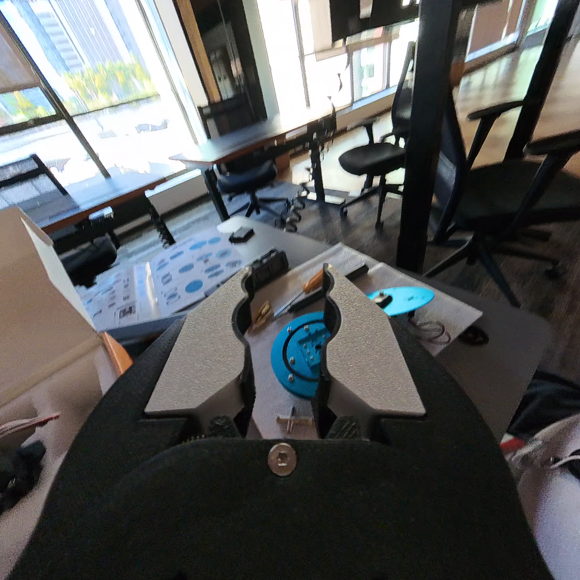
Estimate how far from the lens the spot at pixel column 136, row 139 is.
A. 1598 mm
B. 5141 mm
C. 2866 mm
C.

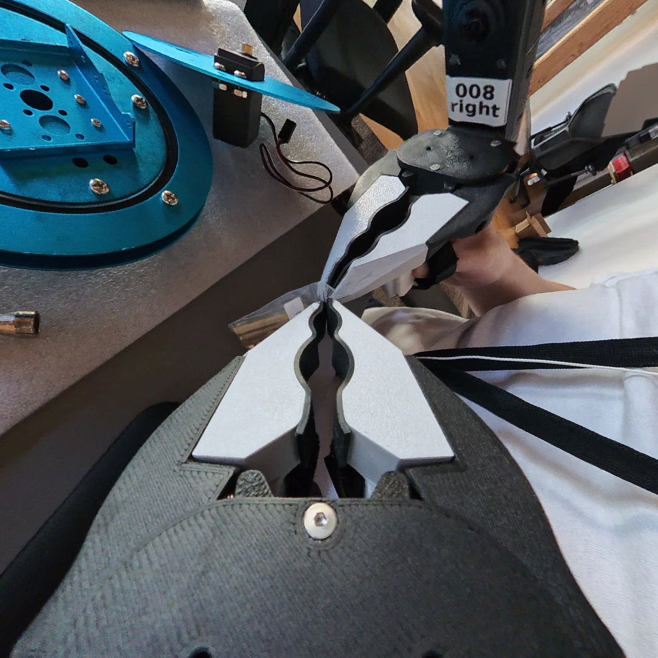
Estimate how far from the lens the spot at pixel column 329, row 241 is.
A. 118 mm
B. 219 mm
B.

